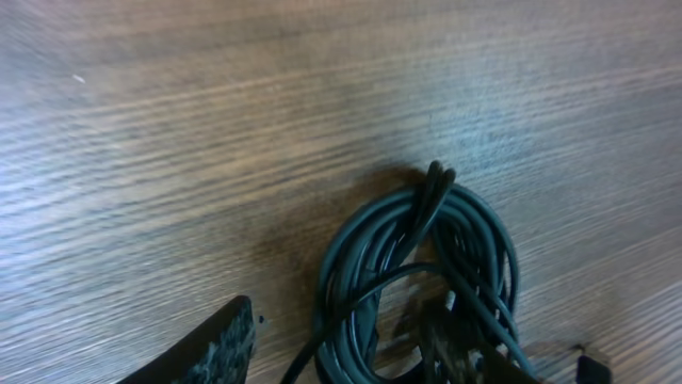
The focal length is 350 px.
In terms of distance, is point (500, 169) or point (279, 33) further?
point (500, 169)

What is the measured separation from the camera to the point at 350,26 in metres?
0.129

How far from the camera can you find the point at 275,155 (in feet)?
0.408

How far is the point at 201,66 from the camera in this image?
114mm

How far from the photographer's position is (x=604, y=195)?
0.595ft

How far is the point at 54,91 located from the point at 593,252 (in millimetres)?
242

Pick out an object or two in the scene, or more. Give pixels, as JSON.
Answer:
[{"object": "cables", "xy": [432, 203]}]

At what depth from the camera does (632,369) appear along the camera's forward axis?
203mm

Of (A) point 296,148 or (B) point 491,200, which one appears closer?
(A) point 296,148

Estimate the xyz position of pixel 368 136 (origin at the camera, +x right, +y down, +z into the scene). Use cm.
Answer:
(1.0, -2.2, 13.5)

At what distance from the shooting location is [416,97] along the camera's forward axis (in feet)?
0.460

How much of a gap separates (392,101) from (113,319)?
0.125 metres

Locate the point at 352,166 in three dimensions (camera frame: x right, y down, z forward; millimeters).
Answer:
(4, -10, 134)

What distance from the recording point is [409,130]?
14.1 cm

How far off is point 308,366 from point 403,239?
0.062 metres

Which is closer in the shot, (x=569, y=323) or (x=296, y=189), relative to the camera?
(x=296, y=189)

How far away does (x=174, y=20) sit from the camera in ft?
0.361

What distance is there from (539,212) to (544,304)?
0.048m
